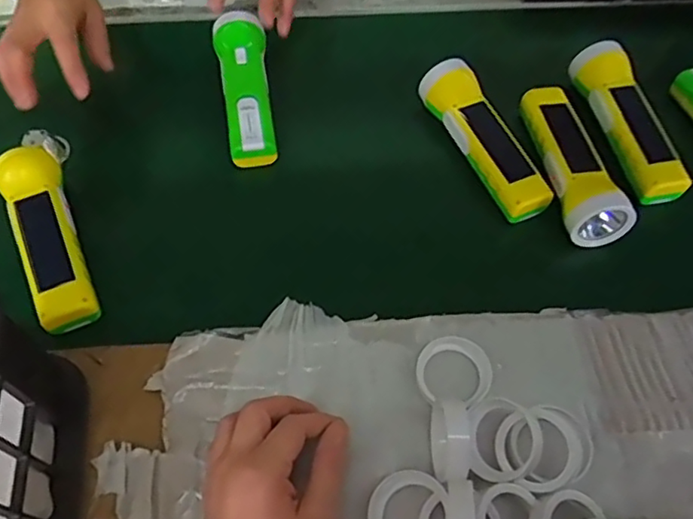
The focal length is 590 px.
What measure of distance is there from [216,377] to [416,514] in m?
0.169

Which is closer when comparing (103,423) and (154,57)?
(103,423)

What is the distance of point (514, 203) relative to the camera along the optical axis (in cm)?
49.3

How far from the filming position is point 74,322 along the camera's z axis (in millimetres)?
455

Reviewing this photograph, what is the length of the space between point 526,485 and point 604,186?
0.239m

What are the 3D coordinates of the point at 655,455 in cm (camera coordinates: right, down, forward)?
(20.5, 13.0, 38.8)

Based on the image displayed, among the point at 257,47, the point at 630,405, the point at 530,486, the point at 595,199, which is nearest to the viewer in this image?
the point at 530,486

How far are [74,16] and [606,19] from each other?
22.28 inches

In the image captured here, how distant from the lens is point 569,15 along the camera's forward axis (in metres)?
0.687

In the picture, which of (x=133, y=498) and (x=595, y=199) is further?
(x=595, y=199)

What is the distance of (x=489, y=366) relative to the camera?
1.405 feet

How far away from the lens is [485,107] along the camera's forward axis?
1.744 feet

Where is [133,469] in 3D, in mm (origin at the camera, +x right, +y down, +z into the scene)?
(-143, 141, 394)

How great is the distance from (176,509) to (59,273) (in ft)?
0.649

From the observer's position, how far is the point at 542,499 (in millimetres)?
369

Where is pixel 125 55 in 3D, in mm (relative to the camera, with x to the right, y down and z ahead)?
(-240, -222, 638)

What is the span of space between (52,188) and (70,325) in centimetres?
11.6

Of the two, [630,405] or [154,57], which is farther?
[154,57]

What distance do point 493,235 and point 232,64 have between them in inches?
11.50

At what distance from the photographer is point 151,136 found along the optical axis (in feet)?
2.238

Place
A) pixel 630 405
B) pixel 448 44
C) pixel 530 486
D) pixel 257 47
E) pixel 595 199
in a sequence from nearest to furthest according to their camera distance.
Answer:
pixel 530 486, pixel 630 405, pixel 595 199, pixel 257 47, pixel 448 44

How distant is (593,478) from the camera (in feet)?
1.277

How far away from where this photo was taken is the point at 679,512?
1.218 feet
